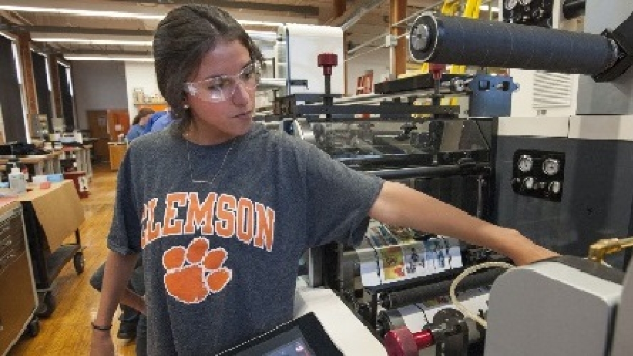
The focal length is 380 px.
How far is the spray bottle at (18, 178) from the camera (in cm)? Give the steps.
Edge pixels: (17, 167), (17, 193)
Real size ≈ 18.5 cm
Apparent size = 193 − 167 = 26 px
Depth = focal length × real size ÷ apparent size = 380 × 18.5 ÷ 26 = 270.4 cm
